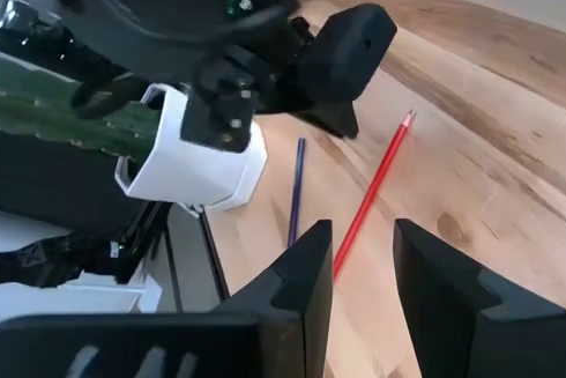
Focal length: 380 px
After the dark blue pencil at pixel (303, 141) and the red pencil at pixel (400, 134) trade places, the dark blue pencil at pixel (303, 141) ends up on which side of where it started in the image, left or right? Right
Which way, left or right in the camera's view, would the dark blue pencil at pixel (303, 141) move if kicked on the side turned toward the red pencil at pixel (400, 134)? Left
